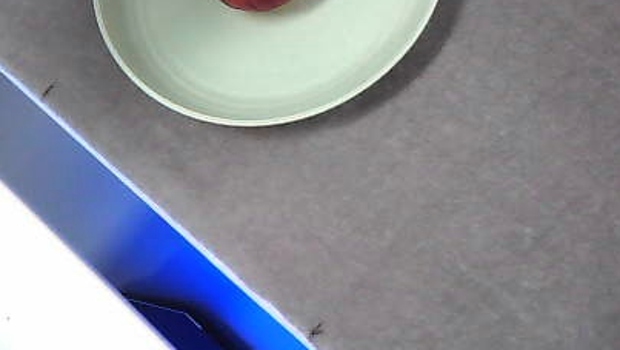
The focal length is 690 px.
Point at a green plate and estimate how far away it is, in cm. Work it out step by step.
Position in the image: (222, 63)
Opposite edges: (97, 16), (430, 16)
Size in the image = 430 - 97 = 333 px
Physical size: about 18.9 cm
Depth = focal length * physical size / size in the image = 690 * 18.9 / 333 = 39.2 cm
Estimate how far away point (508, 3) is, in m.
0.385
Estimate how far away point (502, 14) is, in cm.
38.5
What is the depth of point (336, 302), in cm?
36.8
